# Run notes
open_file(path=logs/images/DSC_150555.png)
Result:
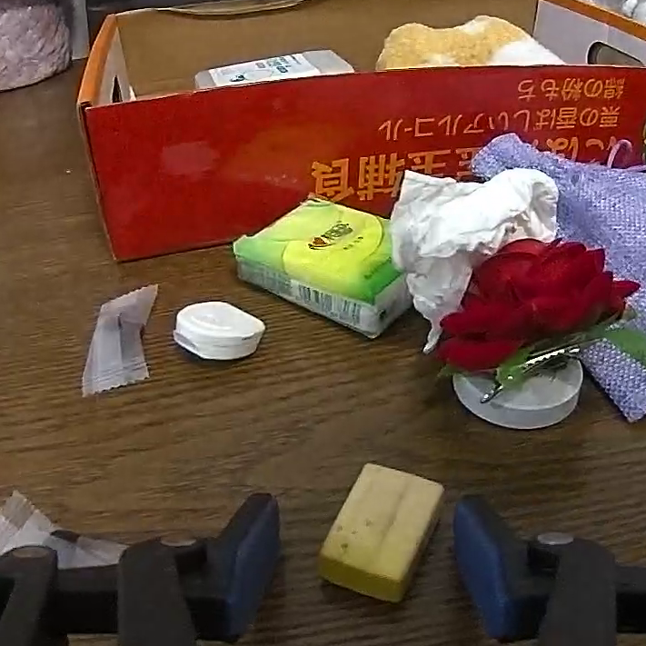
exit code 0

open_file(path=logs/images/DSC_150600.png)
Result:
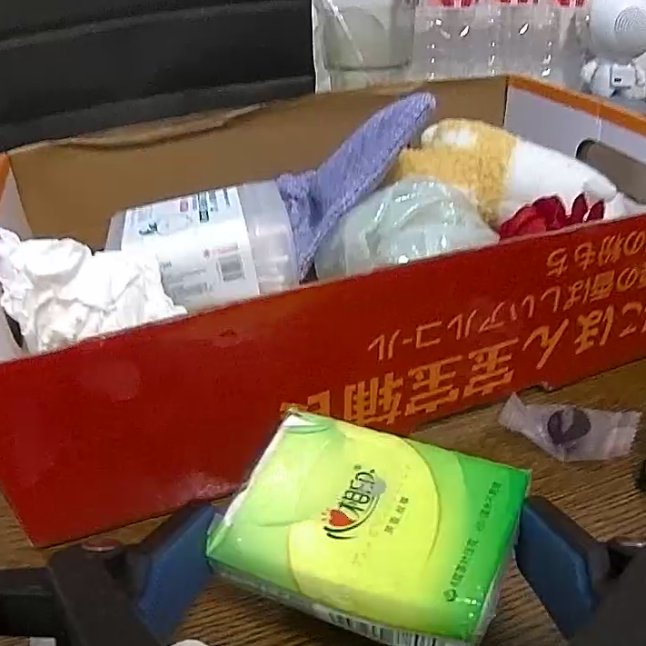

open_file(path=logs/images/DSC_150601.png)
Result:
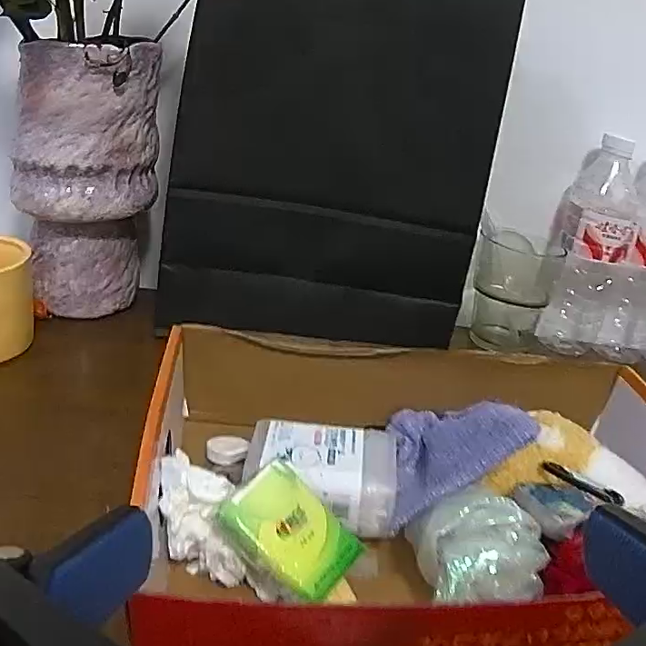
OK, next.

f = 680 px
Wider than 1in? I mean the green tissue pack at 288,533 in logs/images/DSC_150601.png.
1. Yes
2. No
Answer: 1. Yes
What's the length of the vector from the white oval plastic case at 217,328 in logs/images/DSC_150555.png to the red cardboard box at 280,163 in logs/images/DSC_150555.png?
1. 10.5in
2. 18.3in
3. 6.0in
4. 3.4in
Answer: 4. 3.4in
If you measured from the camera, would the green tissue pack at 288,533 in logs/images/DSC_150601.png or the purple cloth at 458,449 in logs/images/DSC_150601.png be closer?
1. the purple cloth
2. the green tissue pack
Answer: 2. the green tissue pack
